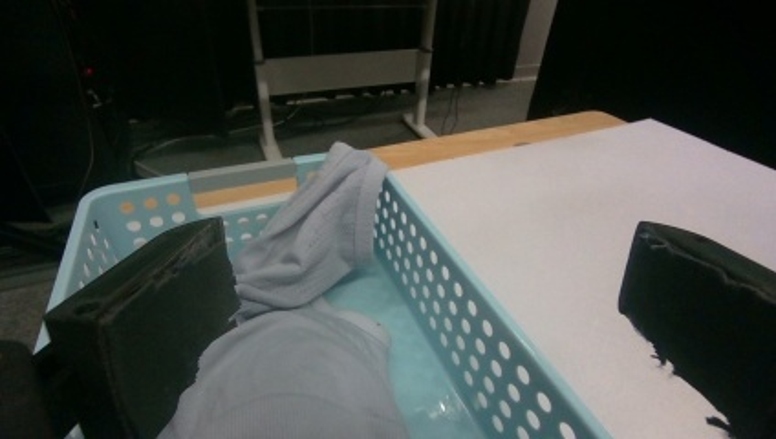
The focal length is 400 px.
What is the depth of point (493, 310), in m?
0.209
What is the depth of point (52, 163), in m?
1.260
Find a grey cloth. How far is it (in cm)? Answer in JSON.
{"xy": [312, 246], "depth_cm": 25.4}
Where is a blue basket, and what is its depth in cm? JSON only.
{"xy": [480, 388], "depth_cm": 23.1}
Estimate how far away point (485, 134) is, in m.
0.627
